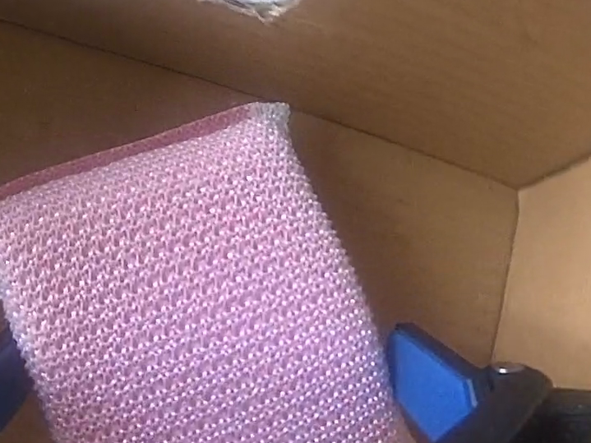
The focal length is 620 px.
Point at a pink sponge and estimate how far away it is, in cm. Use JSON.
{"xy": [177, 287], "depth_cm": 13.1}
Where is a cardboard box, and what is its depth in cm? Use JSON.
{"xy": [565, 153], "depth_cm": 16.4}
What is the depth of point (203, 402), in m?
0.127
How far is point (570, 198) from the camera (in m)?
0.167
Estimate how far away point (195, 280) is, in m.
0.132
